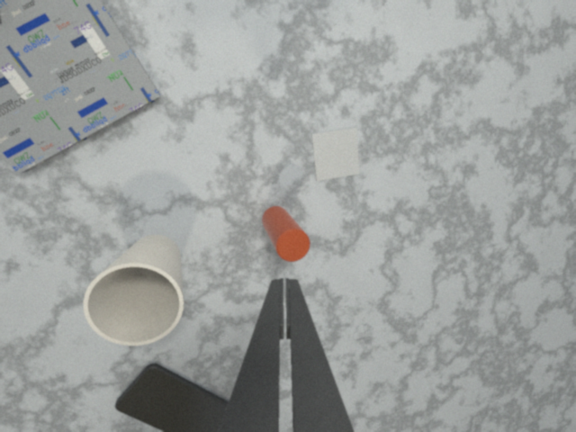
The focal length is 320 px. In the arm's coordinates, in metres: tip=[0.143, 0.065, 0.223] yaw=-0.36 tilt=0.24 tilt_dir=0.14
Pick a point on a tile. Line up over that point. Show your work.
Tile: at (336, 154)
Spot straight below the gripper: (246, 200)
Error right in the picture ~ 0.102 m
Error up in the picture ~ 0.047 m
Picture right, in the arm's axes = (cos(yaw), sin(yaw)) = (cos(-0.36), sin(-0.36)) = (0.936, -0.352)
Picture up, in the arm's axes = (-sin(yaw), cos(yaw)) = (0.352, 0.936)
Move = error right * picture right + error up * picture up = 0.102 * (0.936, -0.352) + 0.047 * (0.352, 0.936) = (0.112, 0.008) m
Target = tip + move = (0.143, 0.065) + (0.112, 0.008) = (0.255, 0.073) m
Distance to move = sqrt(0.112**2 + 0.008**2) = 0.112 m
Lined up before moving (within 0.02 m)? 0.112 >= 0.02, so no
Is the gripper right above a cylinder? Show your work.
Cylinder: at (285, 234)
Spot straight below the gripper: (246, 200)
Error right in the picture ~ 0.025 m
Error up in the picture ~ -0.013 m
Picture right, in the arm's axes = (cos(yaw), sin(yaw)) = (cos(-0.36), sin(-0.36)) = (0.936, -0.352)
Picture up, in the arm's axes = (-sin(yaw), cos(yaw)) = (0.352, 0.936)
Move = error right * picture right + error up * picture up = 0.025 * (0.936, -0.352) + (-0.013) * (0.352, 0.936) = (0.019, -0.021) m
Target = tip + move = (0.143, 0.065) + (0.019, -0.021) = (0.162, 0.044) m
Distance to move = sqrt(0.019**2 + (-0.021)**2) = 0.028 m
Lined up (within 0.02 m)? 0.028 >= 0.02, so no
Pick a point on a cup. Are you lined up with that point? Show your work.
Cup: at (138, 293)
Spot straight below the gripper: (246, 200)
Error right in the picture ~ -0.113 m
Error up in the picture ~ -0.081 m
Picture right, in the arm's axes = (cos(yaw), sin(yaw)) = (cos(-0.36), sin(-0.36)) = (0.936, -0.352)
Picture up, in the arm's axes = (-sin(yaw), cos(yaw)) = (0.352, 0.936)
Move = error right * picture right + error up * picture up = -0.113 * (0.936, -0.352) + (-0.081) * (0.352, 0.936) = (-0.134, -0.036) m
Target = tip + move = (0.143, 0.065) + (-0.134, -0.036) = (0.009, 0.029) m
Distance to move = sqrt((-0.134)**2 + (-0.036)**2) = 0.139 m
Lined up (within 0.02 m)? 0.139 >= 0.02, so no
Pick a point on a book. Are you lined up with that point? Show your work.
Book: at (63, 77)
Spot straight below the gripper: (246, 200)
Error right in the picture ~ -0.152 m
Error up in the picture ~ 0.117 m
Picture right, in the arm's axes = (cos(yaw), sin(yaw)) = (cos(-0.36), sin(-0.36)) = (0.936, -0.352)
Picture up, in the arm's axes = (-sin(yaw), cos(yaw)) = (0.352, 0.936)
Move = error right * picture right + error up * picture up = -0.152 * (0.936, -0.352) + 0.117 * (0.352, 0.936) = (-0.101, 0.163) m
Target = tip + move = (0.143, 0.065) + (-0.101, 0.163) = (0.042, 0.228) m
Distance to move = sqrt((-0.101)**2 + 0.163**2) = 0.192 m
Lined up (within 0.02 m)? 0.192 >= 0.02, so no
